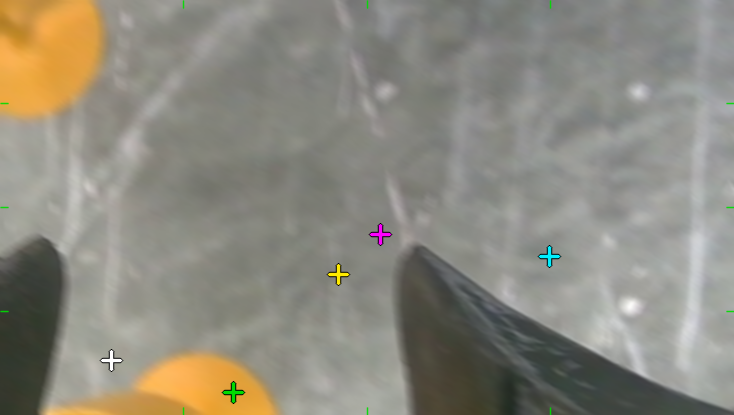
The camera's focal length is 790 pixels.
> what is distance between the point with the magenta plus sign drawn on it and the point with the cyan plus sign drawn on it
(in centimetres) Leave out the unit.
7.4
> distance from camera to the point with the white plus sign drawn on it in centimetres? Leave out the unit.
35.5
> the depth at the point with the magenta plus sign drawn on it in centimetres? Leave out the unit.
36.2
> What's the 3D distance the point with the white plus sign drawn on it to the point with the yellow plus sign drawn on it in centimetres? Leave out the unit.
11.1
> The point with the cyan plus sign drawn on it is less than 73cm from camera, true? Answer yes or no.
Yes.
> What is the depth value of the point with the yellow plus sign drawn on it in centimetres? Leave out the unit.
36.1
